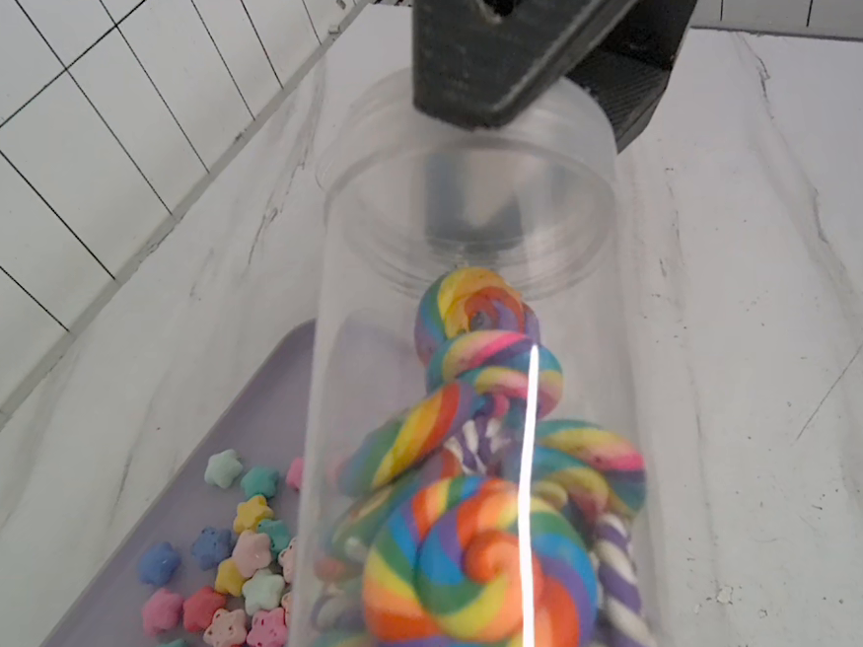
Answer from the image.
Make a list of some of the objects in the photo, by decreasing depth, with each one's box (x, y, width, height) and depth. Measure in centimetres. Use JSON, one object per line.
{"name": "rainbow swirl lollipop", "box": [414, 266, 125, 97], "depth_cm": 9.2}
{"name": "rainbow swirl lollipop", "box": [501, 419, 145, 118], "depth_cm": 8.0}

